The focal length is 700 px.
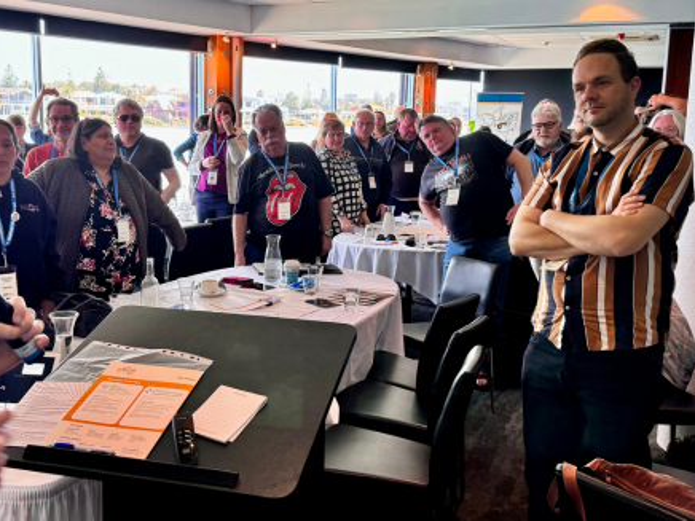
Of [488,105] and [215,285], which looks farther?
[488,105]

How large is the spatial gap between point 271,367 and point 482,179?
333 cm

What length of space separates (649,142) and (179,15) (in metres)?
8.30

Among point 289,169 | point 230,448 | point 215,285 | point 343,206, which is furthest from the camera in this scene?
point 343,206

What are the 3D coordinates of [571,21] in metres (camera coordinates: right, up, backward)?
(2.67, 2.87, -8.70)

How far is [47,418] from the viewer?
118cm

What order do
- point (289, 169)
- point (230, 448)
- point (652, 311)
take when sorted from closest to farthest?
point (230, 448) → point (652, 311) → point (289, 169)

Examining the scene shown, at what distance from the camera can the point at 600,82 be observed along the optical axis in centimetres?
207

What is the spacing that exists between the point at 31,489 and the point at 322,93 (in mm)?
12747

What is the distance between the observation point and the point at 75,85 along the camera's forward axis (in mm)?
9000

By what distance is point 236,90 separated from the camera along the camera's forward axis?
10678 millimetres

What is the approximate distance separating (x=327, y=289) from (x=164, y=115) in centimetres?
804

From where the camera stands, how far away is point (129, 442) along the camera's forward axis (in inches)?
43.1

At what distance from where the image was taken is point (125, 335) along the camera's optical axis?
150cm

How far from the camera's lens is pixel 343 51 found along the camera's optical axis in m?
12.9

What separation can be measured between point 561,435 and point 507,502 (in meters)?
0.90

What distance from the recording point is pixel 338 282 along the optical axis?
3.65 m

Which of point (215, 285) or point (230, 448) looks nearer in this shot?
point (230, 448)

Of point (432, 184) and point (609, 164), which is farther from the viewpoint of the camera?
point (432, 184)

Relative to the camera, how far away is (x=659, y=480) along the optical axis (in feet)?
4.51

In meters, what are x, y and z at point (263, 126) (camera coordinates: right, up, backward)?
(-0.49, 0.78, -4.04)

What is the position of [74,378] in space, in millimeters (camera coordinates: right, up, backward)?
(-524, -226, -1303)

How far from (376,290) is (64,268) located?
152 centimetres
